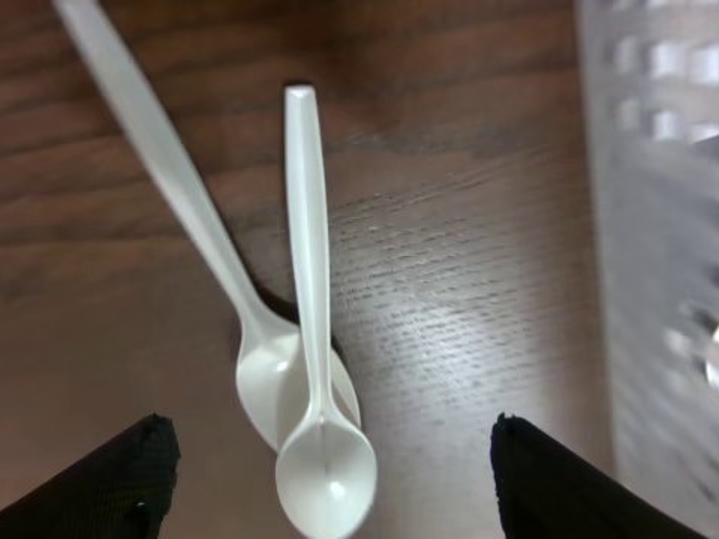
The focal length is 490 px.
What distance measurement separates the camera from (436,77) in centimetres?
13.8

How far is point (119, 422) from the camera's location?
180mm

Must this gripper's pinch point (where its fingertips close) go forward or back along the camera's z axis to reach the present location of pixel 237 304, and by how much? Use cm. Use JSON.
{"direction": "forward", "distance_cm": 6.5}

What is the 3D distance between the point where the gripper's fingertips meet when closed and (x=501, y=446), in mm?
33

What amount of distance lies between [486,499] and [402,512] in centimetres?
3.7

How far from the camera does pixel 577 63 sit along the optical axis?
139mm

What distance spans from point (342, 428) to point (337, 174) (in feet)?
0.287

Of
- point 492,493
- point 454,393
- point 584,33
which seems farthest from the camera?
point 492,493

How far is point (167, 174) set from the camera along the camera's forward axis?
0.142m

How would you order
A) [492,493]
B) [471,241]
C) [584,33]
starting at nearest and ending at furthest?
1. [584,33]
2. [471,241]
3. [492,493]

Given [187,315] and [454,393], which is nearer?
[187,315]

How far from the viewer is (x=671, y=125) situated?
14.7 centimetres

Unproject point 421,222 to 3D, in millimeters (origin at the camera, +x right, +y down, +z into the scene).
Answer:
(19, -15, 156)

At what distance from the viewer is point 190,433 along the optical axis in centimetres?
18.5

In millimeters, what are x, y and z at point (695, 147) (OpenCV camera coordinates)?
(100, -36, 150)

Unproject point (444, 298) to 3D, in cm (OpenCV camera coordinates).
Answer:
(2.9, 1.0, 16.8)

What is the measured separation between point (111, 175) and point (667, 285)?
0.604 ft

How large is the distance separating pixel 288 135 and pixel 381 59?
0.109ft

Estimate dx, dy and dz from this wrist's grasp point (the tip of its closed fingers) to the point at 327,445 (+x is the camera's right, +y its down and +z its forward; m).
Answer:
(-0.004, 0.028, 0.074)

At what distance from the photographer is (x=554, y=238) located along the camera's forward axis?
6.38 inches

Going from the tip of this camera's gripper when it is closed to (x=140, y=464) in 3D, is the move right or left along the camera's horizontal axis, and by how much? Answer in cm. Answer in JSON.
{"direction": "left", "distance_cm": 2.9}

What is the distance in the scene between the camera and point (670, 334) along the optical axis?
180mm

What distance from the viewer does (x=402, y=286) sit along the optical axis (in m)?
0.165

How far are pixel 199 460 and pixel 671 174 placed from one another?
19.5 centimetres

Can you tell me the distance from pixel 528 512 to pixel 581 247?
105mm

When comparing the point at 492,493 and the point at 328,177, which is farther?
the point at 492,493
